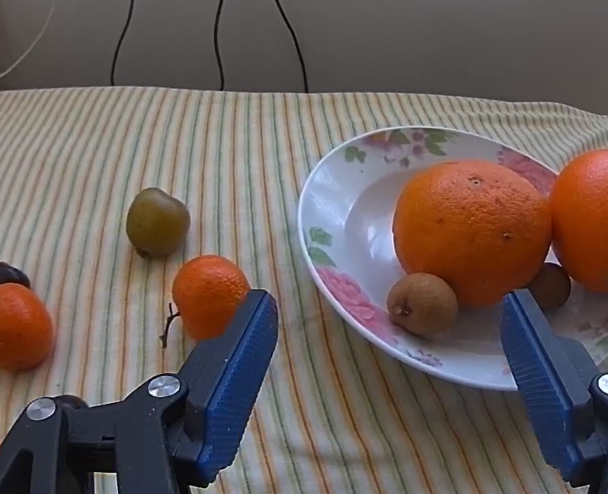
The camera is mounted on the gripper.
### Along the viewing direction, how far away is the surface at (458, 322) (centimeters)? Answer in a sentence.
In camera coordinates, the surface at (458, 322) has a depth of 19.2 centimeters.

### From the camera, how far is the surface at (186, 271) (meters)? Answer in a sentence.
In this image, the depth of the surface at (186, 271) is roughly 0.176 meters.

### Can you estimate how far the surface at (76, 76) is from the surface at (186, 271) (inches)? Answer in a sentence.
The surface at (76, 76) lies at a distance from the surface at (186, 271) of about 15.7 inches.

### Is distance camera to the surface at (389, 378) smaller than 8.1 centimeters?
No.

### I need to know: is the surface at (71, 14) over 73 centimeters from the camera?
No.

